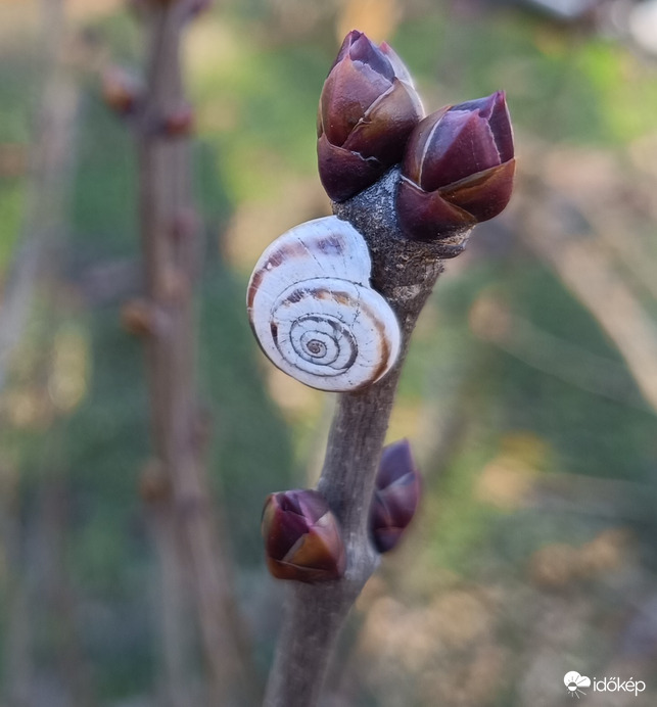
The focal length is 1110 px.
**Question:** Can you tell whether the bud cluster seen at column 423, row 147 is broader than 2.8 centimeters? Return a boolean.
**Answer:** False

